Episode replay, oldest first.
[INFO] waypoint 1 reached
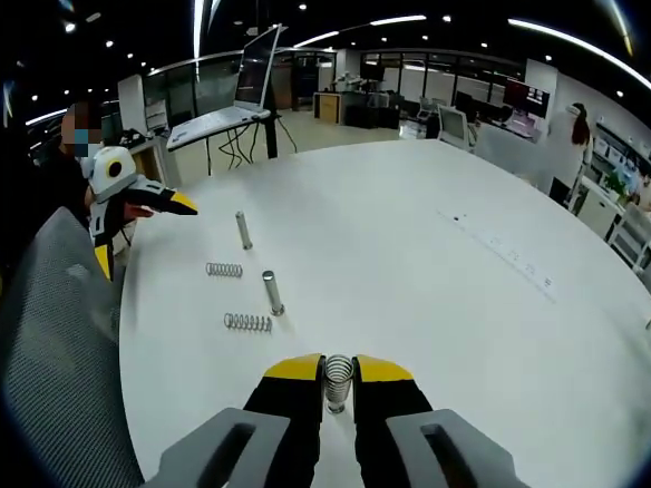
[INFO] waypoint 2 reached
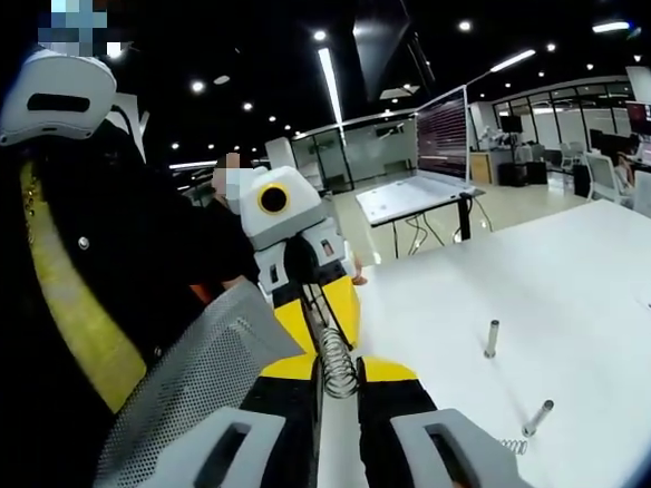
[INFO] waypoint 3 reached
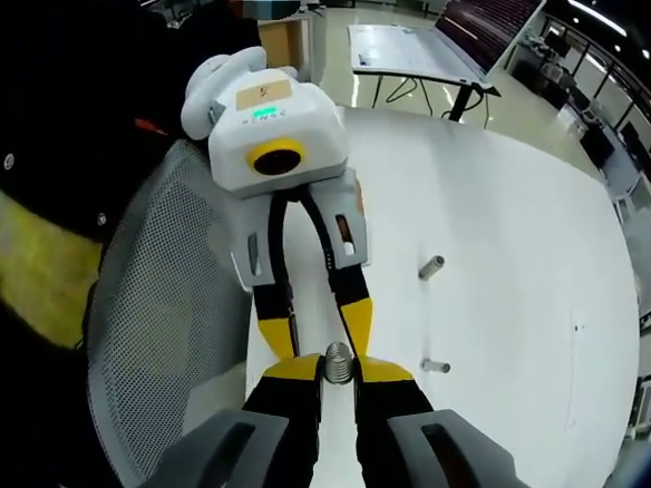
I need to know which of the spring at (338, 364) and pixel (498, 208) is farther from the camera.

Pixel (498, 208).

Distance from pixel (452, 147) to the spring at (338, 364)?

Around 18.3 in.

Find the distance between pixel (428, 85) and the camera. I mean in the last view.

Around 77.2 in.

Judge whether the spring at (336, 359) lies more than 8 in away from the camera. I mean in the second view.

No.

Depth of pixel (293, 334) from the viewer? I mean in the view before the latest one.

Around 5.4 in.

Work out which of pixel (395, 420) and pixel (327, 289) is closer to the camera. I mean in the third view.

Pixel (395, 420).

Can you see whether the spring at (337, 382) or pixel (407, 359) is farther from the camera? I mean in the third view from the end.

Pixel (407, 359).

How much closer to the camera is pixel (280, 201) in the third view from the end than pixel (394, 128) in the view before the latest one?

191.1 in.

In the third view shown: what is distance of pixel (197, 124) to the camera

Around 3.8 in.

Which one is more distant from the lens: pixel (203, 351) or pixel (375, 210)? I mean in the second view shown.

Pixel (375, 210).

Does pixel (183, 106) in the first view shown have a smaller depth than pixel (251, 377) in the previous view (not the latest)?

No.

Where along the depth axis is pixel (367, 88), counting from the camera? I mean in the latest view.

Around 72.5 in.

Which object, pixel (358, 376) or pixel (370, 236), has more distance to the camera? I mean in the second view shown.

Pixel (370, 236).

